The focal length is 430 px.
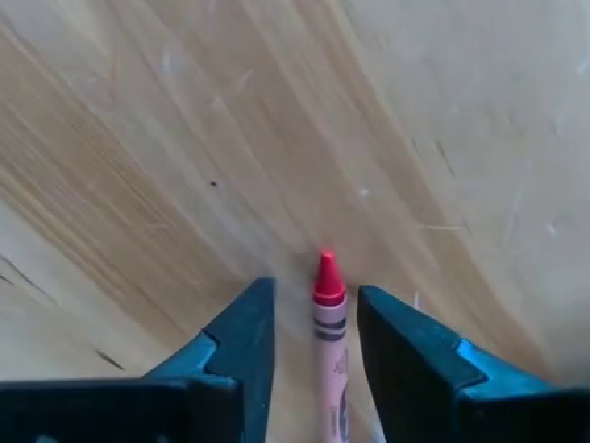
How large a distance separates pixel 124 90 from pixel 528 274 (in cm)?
10.5

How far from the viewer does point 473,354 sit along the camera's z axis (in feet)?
0.231

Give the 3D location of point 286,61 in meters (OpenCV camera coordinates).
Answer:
(-0.002, -0.030, 0.081)

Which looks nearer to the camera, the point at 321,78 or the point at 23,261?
the point at 321,78

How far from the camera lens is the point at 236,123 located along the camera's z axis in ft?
0.286

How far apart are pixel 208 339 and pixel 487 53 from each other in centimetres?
7.3

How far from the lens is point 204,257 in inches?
4.11

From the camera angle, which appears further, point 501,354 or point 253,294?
point 501,354

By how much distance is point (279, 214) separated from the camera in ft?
0.323

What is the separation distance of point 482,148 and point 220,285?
0.069 m

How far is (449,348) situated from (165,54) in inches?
2.88

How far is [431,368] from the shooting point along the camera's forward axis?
0.067 m

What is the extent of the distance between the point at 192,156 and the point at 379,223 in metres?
0.045

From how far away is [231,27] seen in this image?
0.255 feet

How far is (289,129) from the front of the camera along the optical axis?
0.290ft

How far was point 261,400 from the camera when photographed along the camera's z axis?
3.10 inches

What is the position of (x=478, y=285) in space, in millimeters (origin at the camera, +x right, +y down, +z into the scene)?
(48, 17, 111)

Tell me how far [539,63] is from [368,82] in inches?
1.29

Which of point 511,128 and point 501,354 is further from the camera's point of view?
point 501,354

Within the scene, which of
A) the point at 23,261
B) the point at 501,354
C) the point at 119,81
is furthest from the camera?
the point at 501,354

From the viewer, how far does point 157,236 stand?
101 mm

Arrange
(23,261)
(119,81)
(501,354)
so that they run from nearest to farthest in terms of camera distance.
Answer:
(119,81), (23,261), (501,354)

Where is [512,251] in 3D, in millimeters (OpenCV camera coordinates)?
(54, 7, 106)
